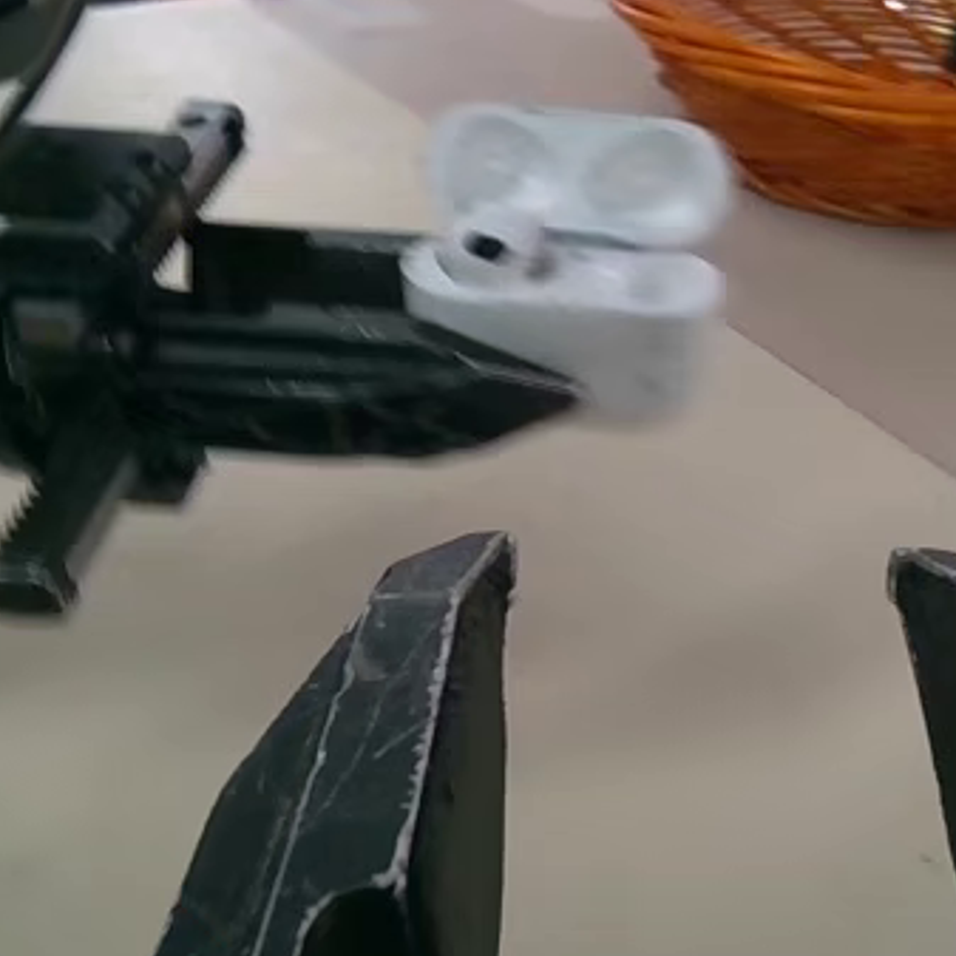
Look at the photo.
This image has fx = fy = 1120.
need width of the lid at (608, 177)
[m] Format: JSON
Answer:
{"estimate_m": 0.021}
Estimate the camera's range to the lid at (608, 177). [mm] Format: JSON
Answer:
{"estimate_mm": 190}
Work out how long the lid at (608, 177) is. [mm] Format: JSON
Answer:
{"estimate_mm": 52}
